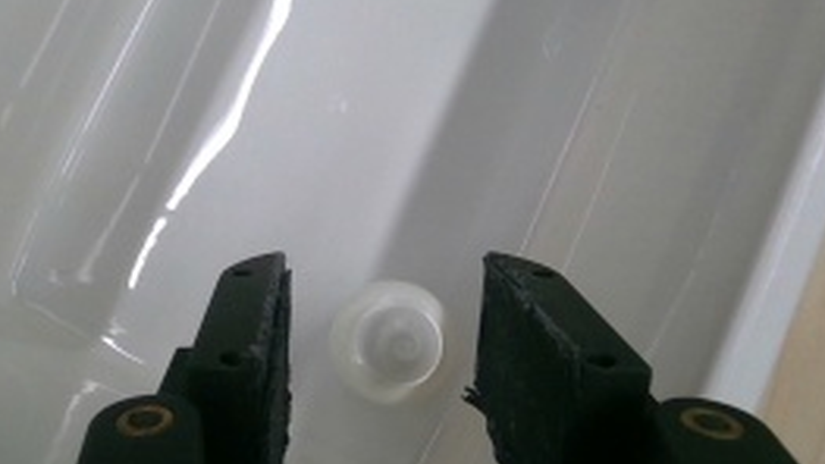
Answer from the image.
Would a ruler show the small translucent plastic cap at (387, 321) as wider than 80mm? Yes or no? no
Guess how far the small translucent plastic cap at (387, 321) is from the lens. 8.7in
